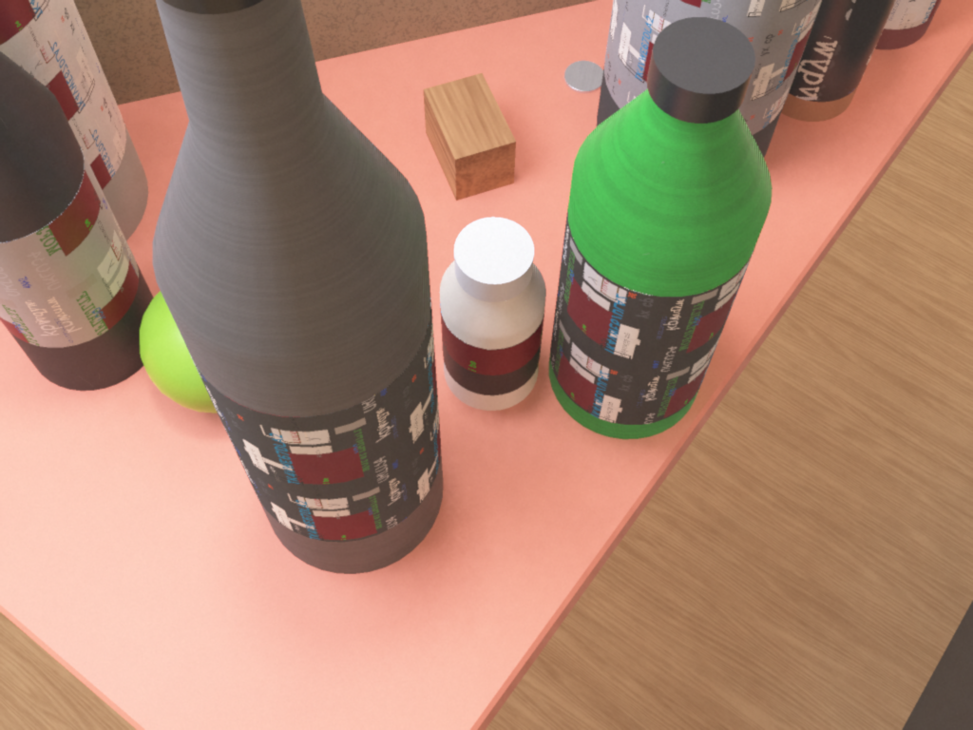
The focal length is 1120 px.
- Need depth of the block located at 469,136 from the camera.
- 52.4 centimetres.
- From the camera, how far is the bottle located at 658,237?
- About 35.9 centimetres from the camera.
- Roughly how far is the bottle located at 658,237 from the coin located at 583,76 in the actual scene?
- 24.7 centimetres
